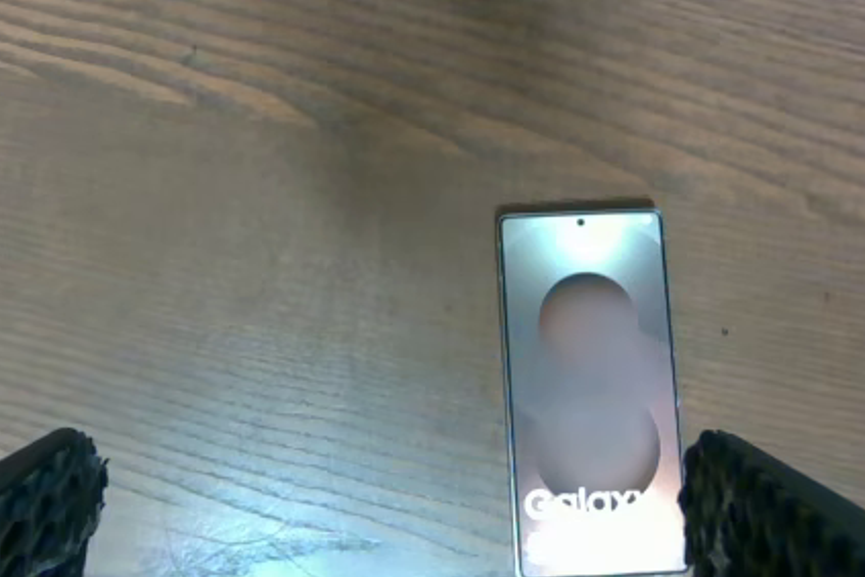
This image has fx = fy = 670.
1. Compute the distance along the gripper's forward axis from the finger tips to the phone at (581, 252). Report lengths in millimeters.
199
2. How far is the phone displaced sideways from the gripper fingers in millimeters?
84 to the right
